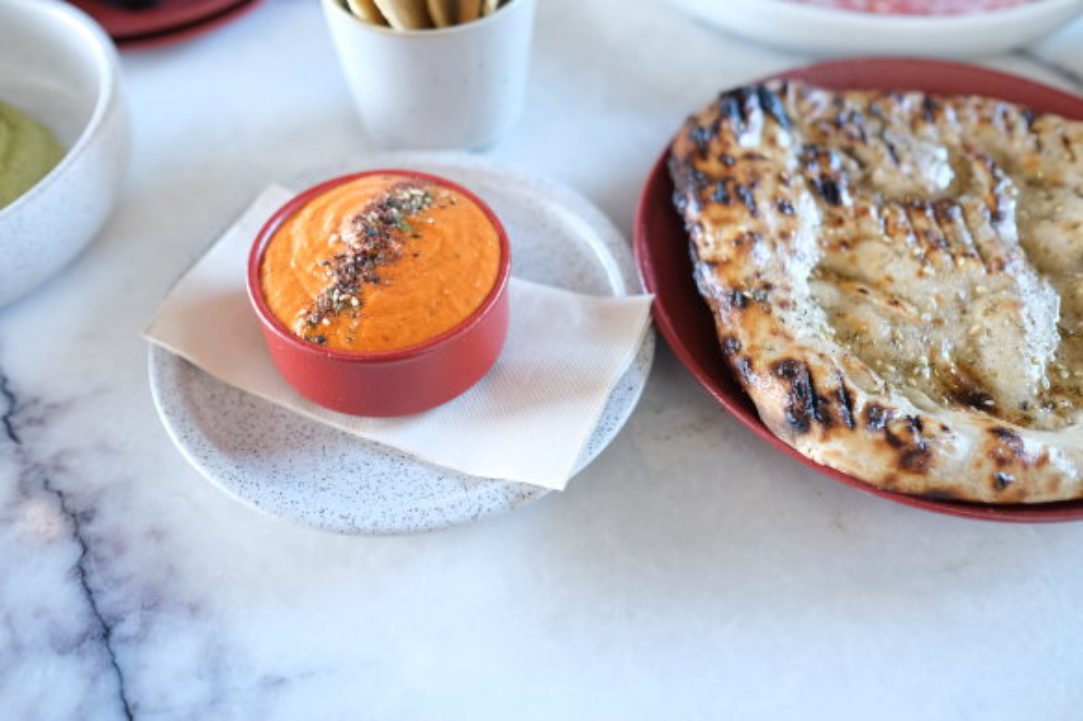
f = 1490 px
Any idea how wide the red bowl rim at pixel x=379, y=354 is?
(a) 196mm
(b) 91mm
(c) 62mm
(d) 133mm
(b) 91mm
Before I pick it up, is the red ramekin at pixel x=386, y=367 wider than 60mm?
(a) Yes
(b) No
(a) Yes
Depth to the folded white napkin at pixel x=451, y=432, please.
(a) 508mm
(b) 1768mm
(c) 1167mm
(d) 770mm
(a) 508mm
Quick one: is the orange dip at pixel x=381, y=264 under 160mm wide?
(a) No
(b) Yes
(b) Yes
